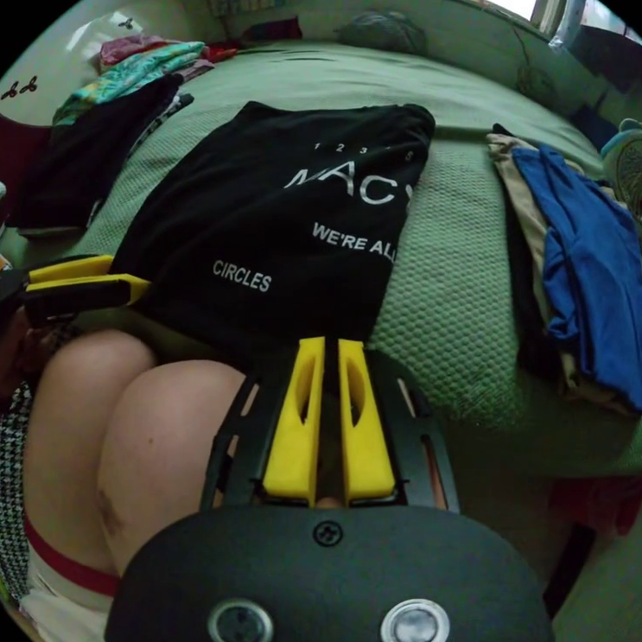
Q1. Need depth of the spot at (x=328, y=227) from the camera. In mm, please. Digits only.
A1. 222

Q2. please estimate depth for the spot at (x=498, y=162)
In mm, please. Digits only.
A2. 261

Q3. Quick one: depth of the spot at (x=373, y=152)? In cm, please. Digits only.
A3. 24.4

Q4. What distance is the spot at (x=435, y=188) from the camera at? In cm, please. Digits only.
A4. 26.6

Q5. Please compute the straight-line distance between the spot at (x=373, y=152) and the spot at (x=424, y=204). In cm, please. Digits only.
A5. 8.5

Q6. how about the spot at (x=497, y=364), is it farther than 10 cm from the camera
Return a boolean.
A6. true

